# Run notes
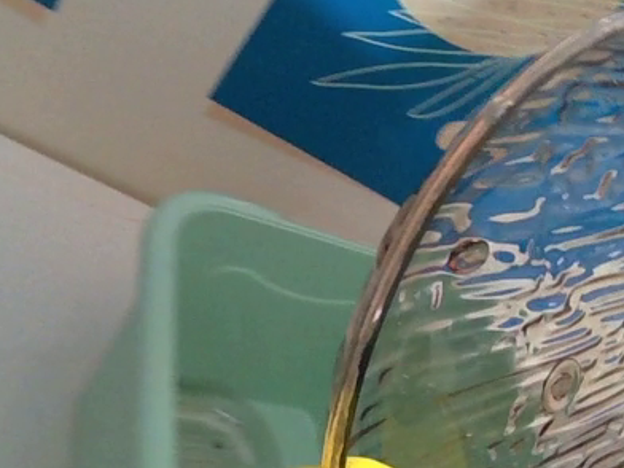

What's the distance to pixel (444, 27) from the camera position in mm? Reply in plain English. Close to 454 mm.
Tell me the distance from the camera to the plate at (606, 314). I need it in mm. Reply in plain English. It's roughly 138 mm from the lens.
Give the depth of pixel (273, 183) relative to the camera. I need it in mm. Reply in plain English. Depth: 560 mm.
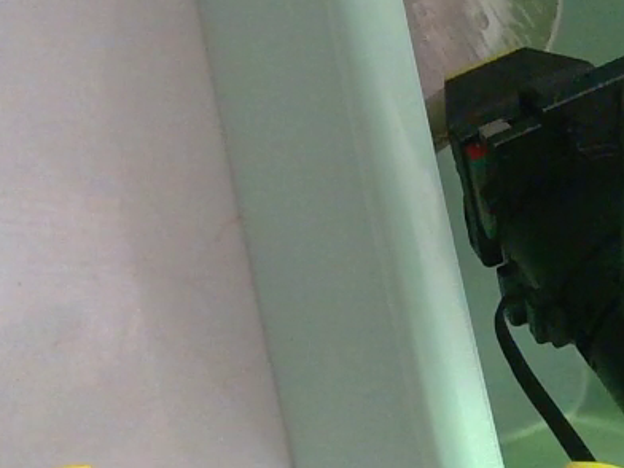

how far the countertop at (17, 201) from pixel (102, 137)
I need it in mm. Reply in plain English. About 48 mm apart.
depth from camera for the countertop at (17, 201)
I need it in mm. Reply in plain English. Maybe 277 mm.
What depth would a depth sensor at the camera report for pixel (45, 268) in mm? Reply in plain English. It's about 277 mm away.
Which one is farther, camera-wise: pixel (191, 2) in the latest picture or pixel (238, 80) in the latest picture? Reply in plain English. Looks like pixel (191, 2) in the latest picture.
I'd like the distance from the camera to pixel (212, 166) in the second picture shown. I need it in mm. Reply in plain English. Roughly 314 mm from the viewpoint.
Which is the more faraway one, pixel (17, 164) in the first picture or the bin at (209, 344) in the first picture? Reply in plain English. The farther one is pixel (17, 164) in the first picture.
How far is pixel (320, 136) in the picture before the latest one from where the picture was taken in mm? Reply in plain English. Approximately 525 mm.
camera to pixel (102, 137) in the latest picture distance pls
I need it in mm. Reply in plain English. The depth is 295 mm.
